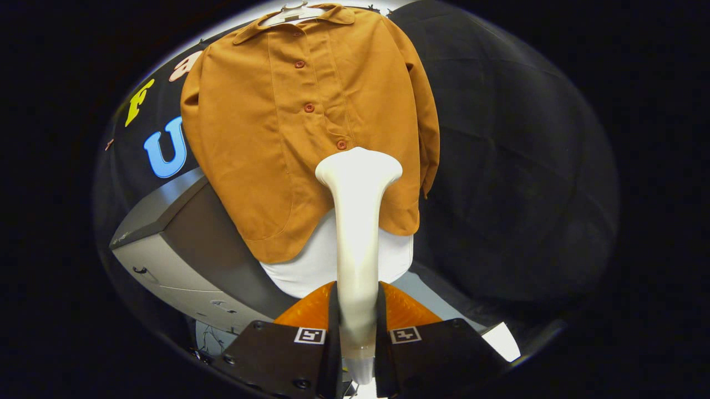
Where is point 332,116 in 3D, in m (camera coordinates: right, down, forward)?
(-0.039, -0.158, 0.241)

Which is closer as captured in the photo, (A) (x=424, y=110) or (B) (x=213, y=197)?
(B) (x=213, y=197)

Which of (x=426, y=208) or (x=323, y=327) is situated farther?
(x=426, y=208)

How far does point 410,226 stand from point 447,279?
774 millimetres

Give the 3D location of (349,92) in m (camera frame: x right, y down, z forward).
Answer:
(-0.014, -0.205, 0.228)

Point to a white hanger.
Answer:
(291, 14)

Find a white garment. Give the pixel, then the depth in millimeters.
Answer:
(310, 266), 364 millimeters

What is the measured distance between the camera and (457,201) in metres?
0.668

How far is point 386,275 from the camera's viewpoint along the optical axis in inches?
17.77

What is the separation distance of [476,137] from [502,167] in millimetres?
144

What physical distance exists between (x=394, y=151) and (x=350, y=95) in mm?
131

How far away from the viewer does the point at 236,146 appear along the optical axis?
8.43 inches

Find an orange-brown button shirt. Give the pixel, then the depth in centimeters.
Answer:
[288,133], 23.4 centimeters

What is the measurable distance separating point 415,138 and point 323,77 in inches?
7.82

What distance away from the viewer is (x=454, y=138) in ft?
1.836

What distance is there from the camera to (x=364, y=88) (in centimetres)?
23.0

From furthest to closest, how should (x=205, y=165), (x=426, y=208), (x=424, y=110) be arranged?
(x=426, y=208)
(x=424, y=110)
(x=205, y=165)

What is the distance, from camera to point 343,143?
264 mm

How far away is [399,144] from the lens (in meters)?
0.288

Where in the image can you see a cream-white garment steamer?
(358, 221)

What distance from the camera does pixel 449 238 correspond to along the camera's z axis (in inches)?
30.64
